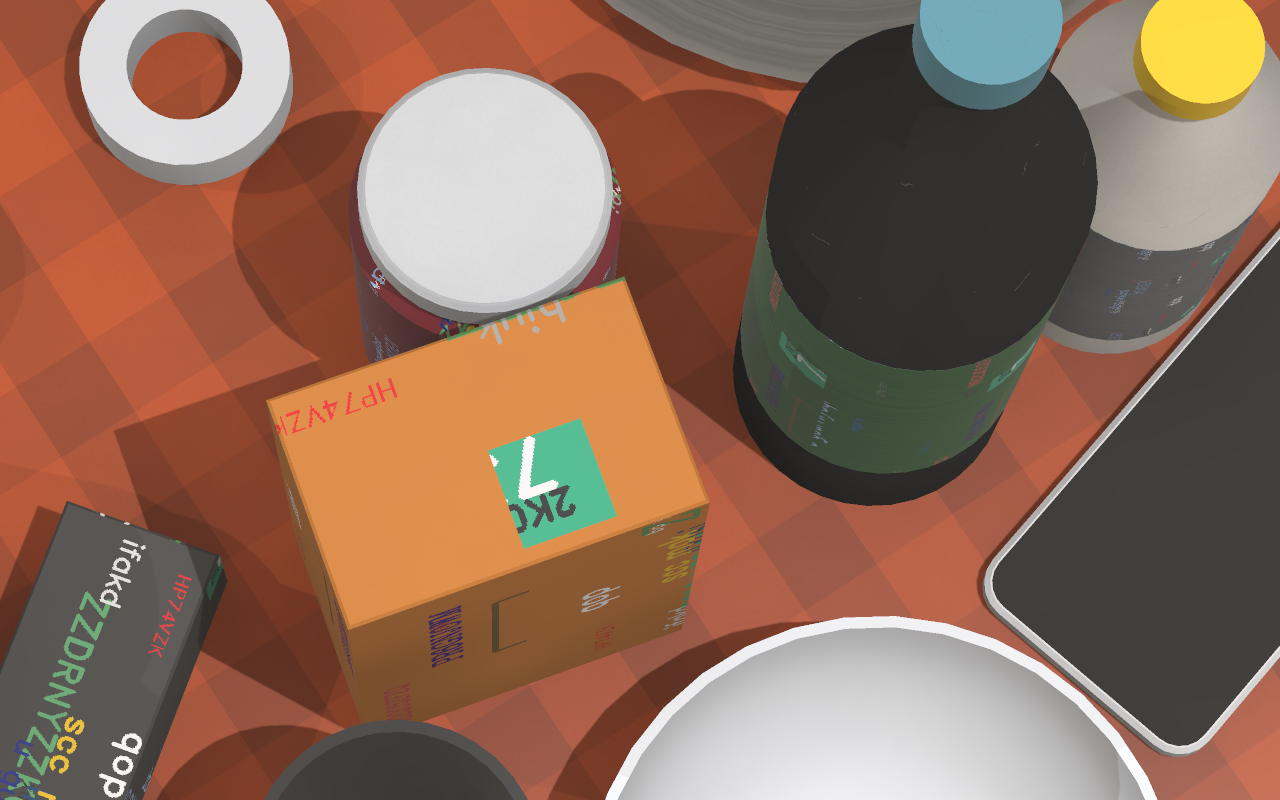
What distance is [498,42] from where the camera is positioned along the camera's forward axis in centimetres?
121.3

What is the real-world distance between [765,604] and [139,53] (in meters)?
0.23

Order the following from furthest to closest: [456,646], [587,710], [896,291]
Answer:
[587,710]
[456,646]
[896,291]

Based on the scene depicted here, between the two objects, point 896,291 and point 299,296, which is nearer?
point 896,291

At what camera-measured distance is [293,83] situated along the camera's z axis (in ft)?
3.96

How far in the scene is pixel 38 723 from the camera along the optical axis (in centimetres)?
112.6

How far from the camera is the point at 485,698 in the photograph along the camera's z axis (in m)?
1.17

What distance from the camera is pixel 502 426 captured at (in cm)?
102.1

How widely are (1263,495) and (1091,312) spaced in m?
0.07

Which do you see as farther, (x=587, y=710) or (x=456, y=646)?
(x=587, y=710)

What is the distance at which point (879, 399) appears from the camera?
3.508 feet

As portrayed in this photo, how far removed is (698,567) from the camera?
1178 millimetres

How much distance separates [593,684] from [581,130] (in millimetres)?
175

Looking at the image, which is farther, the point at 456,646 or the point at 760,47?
the point at 760,47

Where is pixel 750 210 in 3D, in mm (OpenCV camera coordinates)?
(31, -53, 1203)

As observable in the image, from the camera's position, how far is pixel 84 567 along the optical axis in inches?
44.73

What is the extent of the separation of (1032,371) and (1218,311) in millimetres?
54

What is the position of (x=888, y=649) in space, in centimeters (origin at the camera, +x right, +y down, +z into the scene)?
(6.5, 6.6, 113.4)

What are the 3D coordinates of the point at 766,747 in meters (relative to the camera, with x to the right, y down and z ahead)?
(0.034, 0.093, 1.150)

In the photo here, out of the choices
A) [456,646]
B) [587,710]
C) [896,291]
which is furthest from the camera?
[587,710]

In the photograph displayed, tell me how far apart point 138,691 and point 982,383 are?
23.9 centimetres

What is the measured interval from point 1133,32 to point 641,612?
20.0cm

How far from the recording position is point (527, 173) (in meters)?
1.07
